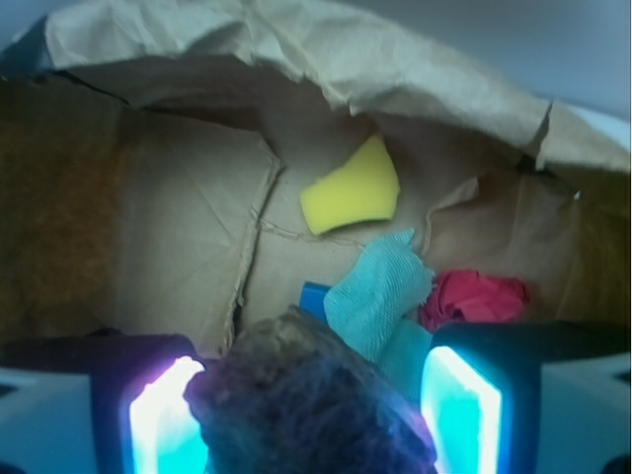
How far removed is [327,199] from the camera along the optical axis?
185 mm

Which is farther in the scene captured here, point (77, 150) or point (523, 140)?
point (77, 150)

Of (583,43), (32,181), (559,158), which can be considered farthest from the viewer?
(583,43)

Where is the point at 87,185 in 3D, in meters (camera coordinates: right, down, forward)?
(-0.132, -0.035, 0.194)

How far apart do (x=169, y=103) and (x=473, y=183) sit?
0.193 m

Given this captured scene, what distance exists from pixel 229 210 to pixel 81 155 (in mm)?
92

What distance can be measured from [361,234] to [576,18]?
0.732 feet

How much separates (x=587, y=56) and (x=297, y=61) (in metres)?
0.238

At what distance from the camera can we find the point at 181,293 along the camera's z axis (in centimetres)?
21.8

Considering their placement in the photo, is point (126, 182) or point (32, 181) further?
point (126, 182)

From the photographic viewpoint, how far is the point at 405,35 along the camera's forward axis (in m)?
0.088

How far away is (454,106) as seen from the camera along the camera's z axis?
3.33 inches

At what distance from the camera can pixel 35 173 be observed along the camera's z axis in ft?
0.528

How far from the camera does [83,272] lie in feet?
0.667

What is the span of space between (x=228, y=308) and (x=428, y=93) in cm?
17.2

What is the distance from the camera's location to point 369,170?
7.05 inches

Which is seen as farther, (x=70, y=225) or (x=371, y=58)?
(x=70, y=225)

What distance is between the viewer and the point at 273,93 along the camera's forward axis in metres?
0.197

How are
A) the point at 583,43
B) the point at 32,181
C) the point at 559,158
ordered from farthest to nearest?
the point at 583,43
the point at 32,181
the point at 559,158

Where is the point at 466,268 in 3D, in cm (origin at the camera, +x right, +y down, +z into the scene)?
(10.1, 1.6, 19.4)

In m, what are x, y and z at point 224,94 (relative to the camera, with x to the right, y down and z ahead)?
(-0.048, -0.092, 0.201)

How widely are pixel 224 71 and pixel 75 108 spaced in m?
0.082

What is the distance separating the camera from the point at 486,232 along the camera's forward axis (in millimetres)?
194
